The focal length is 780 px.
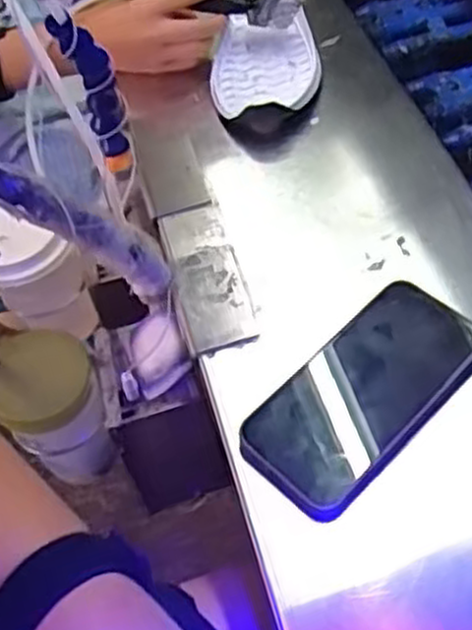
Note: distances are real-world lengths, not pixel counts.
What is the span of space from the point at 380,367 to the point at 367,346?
17mm

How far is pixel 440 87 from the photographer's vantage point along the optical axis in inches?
29.07

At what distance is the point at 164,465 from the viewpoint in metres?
0.654

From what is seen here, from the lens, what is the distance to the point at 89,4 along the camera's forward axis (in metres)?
0.712

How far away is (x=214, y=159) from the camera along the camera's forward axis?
2.157ft

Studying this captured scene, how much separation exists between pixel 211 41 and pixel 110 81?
0.492 ft

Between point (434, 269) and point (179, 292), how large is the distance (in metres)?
0.188

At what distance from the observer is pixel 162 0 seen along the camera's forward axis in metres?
0.691

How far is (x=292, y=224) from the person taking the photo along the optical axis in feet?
1.965

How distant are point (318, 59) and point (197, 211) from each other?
0.212 metres

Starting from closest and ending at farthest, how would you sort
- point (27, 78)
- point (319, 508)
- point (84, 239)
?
1. point (319, 508)
2. point (84, 239)
3. point (27, 78)

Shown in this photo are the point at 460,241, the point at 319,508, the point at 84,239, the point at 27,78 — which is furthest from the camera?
the point at 27,78

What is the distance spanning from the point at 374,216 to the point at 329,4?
0.313 m

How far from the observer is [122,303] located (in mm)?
682

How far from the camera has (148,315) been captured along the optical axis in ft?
2.030

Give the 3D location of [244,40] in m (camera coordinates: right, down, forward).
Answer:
(0.008, -0.262, 0.729)

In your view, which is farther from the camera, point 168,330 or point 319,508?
point 168,330

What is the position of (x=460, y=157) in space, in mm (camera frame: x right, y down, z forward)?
(204, -143, 687)

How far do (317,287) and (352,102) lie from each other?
21.3cm

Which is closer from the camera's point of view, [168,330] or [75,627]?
[75,627]

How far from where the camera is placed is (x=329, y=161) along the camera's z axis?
25.21 inches

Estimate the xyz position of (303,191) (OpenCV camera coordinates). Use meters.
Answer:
(0.054, -0.100, 0.623)

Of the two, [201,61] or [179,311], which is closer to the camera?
[179,311]
